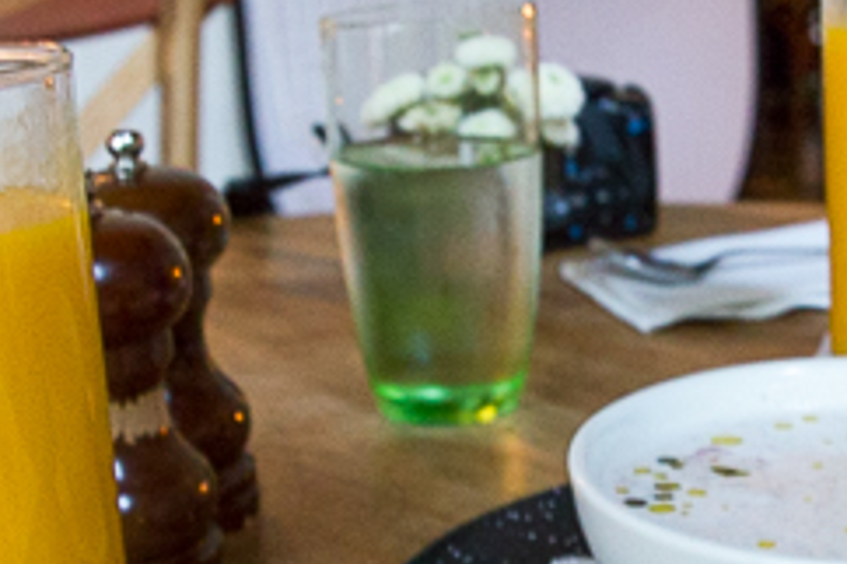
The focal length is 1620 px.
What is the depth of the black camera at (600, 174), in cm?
121.1
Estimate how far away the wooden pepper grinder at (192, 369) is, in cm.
71.6
